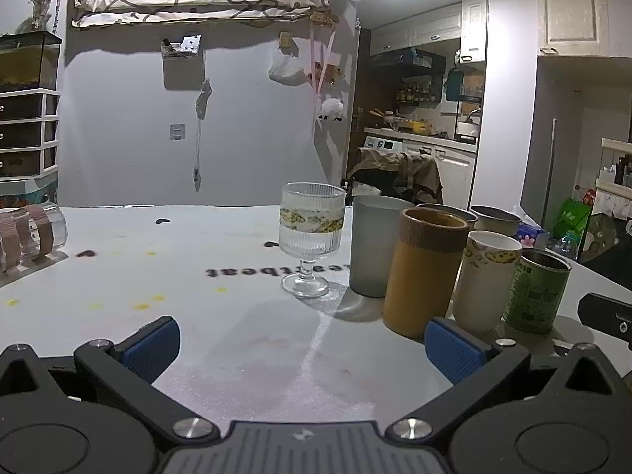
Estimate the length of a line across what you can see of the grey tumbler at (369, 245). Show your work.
True span ≈ 12.4 cm
Edge pixels: (354, 291), (385, 197)
Apparent span = √((385 - 354)² + (291 - 197)²) = 99 px
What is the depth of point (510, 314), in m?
0.39
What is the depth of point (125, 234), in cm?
56.8
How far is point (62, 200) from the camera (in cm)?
118.9
